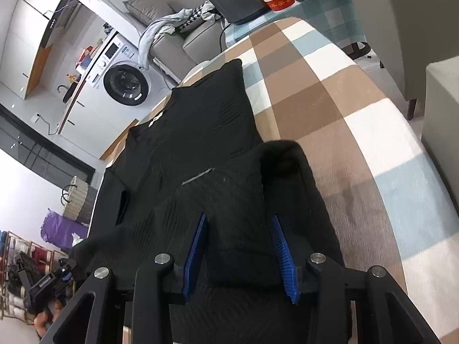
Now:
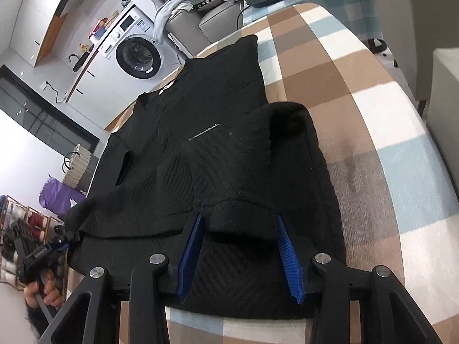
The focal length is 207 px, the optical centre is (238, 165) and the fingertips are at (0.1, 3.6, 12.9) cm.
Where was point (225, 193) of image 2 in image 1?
[224, 243]
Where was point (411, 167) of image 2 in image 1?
[410, 191]
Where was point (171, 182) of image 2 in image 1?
[170, 226]
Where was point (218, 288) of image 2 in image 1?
[226, 324]
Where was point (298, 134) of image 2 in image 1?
[292, 174]
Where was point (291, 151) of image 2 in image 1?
[286, 192]
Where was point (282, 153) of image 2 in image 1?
[277, 192]
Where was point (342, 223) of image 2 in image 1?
[343, 258]
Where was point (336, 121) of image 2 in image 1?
[330, 149]
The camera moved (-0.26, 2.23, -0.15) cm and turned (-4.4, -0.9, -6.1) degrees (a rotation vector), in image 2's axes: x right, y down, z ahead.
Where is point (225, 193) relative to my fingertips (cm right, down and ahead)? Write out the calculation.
In image 1: (224, 243)
Lens distortion: too large to triangulate
Depth by eye ≈ 12.8 cm
Right of the camera = (x − centre x) × depth ÷ focal length = (225 − 238) × 12.8 ÷ 207 = -0.8 cm
Down from the camera = (y − centre y) × depth ÷ focal length = (193 − 165) × 12.8 ÷ 207 = 1.7 cm
Offset = (right, down, depth) − fingertips = (-0.8, 1.7, 12.8) − (0.1, 3.6, 12.9) = (-0.9, -1.9, -0.1) cm
Would the fingertips close on that exact spot? no
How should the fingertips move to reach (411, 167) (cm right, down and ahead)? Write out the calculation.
In image 1: (410, 191)
Lens distortion: too large to triangulate
Depth by eye ≈ 11.1 cm
Right of the camera ≈ 12.7 cm
Down from the camera ≈ 0.1 cm
Offset = (right, down, depth) − fingertips = (12.7, 0.1, 11.1) − (0.1, 3.6, 12.9) = (12.6, -3.5, -1.8) cm
Would the fingertips close on that exact spot? no
